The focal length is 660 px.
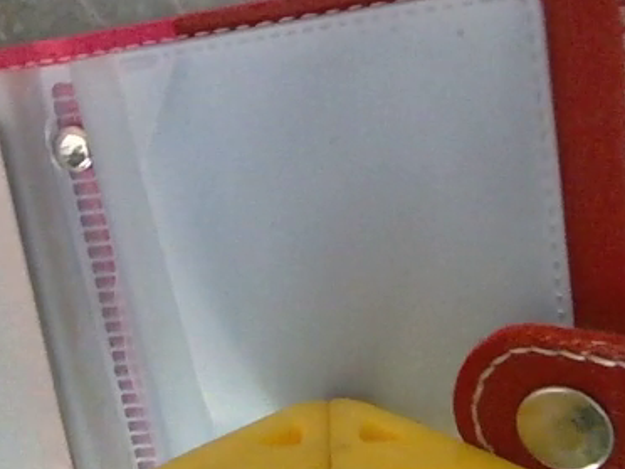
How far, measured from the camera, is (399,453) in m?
0.076

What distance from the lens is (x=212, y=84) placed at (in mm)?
88

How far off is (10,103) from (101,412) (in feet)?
0.169

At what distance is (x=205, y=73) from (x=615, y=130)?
52 mm

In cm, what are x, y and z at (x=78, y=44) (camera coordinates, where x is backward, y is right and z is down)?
(-9.4, -3.4, -2.8)

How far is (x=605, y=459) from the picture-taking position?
7.1 centimetres

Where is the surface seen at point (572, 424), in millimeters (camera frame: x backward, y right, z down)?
(-71, 28, 20)

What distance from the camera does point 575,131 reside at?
0.248 feet

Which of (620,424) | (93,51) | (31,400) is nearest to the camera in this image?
(620,424)

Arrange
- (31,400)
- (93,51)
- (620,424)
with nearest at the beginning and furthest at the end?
(620,424) → (93,51) → (31,400)

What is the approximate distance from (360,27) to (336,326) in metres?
0.041

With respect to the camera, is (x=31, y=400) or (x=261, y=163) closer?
(x=261, y=163)

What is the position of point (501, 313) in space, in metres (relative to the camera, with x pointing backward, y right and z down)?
(-0.085, 0.024, 0.010)

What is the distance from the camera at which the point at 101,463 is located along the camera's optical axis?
0.374ft

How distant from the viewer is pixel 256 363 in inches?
3.89

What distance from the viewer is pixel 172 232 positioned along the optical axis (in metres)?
0.097

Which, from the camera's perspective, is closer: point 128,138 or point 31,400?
point 128,138

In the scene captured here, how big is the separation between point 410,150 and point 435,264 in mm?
15

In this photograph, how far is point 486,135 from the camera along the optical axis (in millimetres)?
79

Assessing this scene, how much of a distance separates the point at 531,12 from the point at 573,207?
0.024 m

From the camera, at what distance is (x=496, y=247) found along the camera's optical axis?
82 millimetres

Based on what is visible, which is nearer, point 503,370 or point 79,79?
point 503,370
